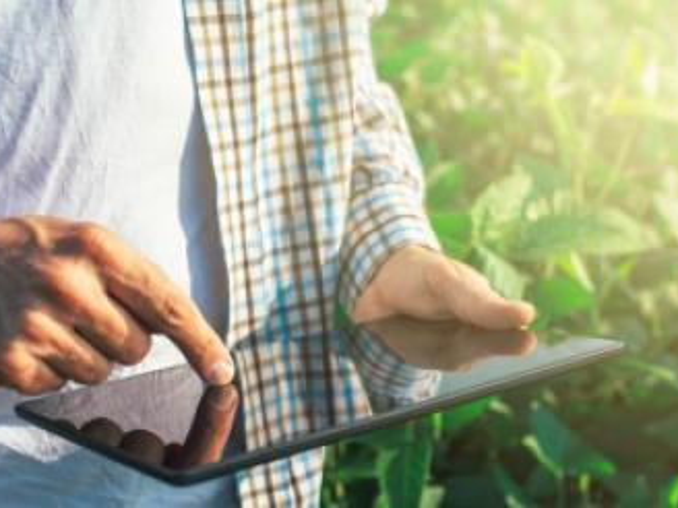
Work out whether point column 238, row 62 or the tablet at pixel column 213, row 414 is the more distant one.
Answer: Point column 238, row 62.
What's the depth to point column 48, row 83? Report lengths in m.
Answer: 1.335 meters.
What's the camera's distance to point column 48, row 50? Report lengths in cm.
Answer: 133.2 centimeters.
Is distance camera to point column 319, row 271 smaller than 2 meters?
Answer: Yes.
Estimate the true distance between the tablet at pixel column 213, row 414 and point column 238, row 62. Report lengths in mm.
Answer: 271 millimeters.
